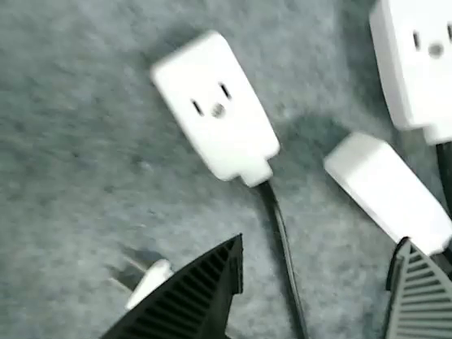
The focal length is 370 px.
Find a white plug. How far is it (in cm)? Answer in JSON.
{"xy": [203, 84], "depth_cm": 13.4}
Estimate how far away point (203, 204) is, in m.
0.160
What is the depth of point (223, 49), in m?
0.131
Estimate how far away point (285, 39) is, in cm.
14.6
